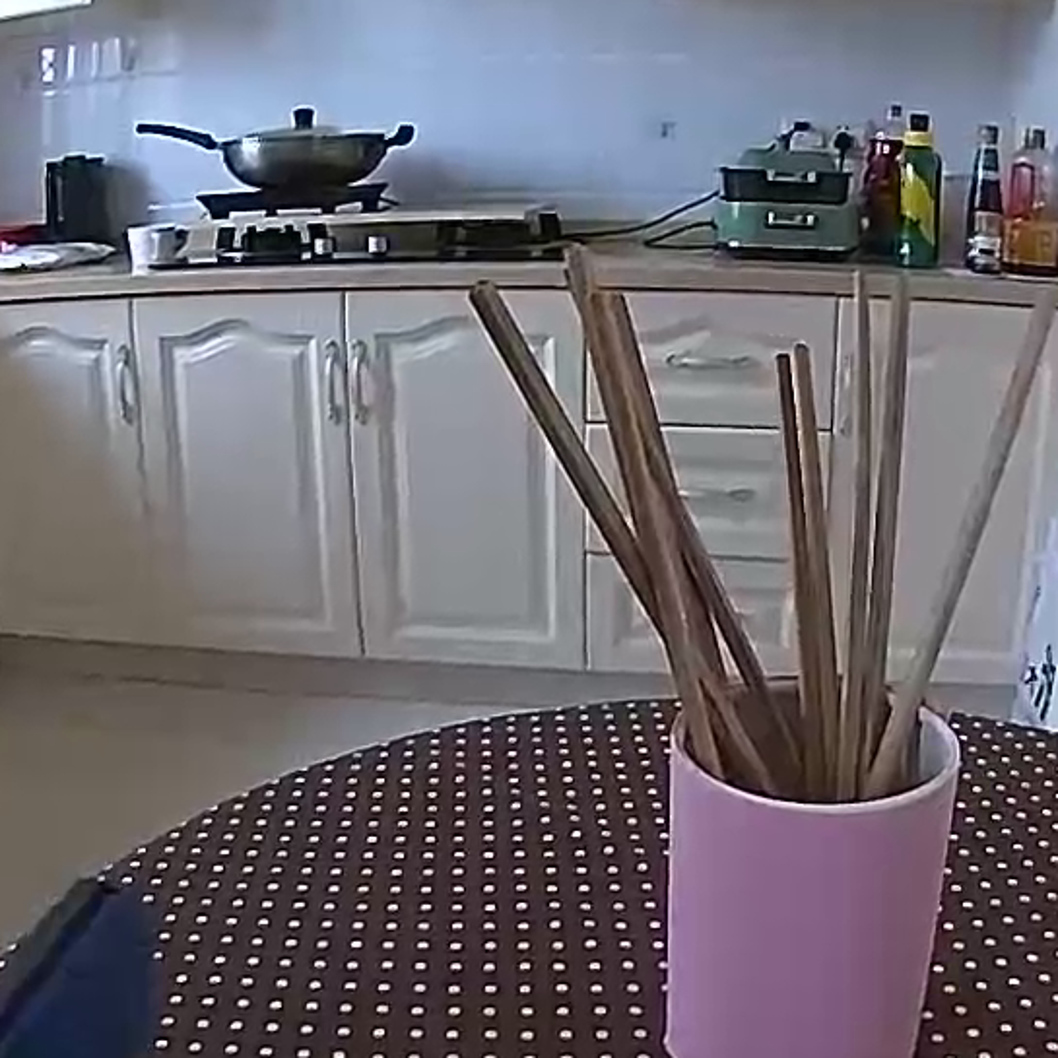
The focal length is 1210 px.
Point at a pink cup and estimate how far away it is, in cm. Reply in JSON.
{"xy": [806, 911], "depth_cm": 30.0}
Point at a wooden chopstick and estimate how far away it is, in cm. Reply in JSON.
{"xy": [903, 736], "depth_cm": 34.2}
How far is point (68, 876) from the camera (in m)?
1.53
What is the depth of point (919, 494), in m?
1.91
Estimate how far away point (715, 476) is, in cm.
194.0
